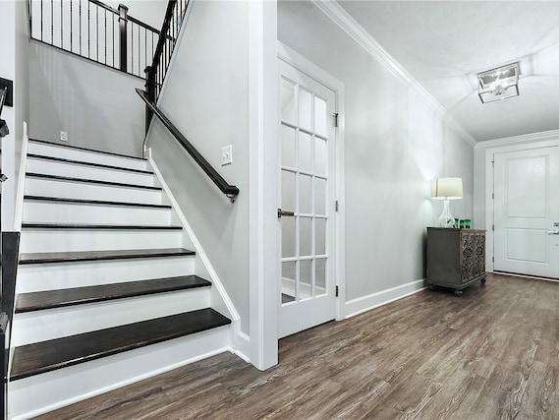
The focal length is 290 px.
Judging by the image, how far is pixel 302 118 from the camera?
233cm

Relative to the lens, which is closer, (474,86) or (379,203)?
(379,203)

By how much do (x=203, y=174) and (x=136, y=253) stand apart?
0.73 meters

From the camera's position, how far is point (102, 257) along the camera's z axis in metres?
1.76

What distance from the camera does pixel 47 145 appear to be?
2.75m

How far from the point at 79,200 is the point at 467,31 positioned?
360 cm

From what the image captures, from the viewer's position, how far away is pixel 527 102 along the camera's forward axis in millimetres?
3981

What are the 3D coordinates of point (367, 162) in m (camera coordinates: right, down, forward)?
(0.86, -0.46, 2.88)

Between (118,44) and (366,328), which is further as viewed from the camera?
(118,44)

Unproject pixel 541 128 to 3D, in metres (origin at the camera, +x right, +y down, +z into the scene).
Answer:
(4.31, -1.34, 4.89)

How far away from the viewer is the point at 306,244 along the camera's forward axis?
232 cm

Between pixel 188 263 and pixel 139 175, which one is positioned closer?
pixel 188 263

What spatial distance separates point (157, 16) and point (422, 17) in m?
4.47

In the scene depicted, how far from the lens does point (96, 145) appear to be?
4.11 m

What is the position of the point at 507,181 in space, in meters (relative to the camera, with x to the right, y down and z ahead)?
(4.08, -0.51, 5.32)

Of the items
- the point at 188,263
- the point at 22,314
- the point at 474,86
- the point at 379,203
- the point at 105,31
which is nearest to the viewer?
the point at 22,314

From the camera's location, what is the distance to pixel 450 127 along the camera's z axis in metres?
4.66

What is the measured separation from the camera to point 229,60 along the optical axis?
6.28 ft

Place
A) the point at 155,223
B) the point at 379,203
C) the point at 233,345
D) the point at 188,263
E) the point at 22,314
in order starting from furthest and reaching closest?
the point at 379,203
the point at 155,223
the point at 188,263
the point at 233,345
the point at 22,314

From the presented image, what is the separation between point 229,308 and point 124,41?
15.1ft

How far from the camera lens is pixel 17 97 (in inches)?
79.4

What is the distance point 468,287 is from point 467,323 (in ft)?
5.54

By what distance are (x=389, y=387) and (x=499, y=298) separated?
9.09ft
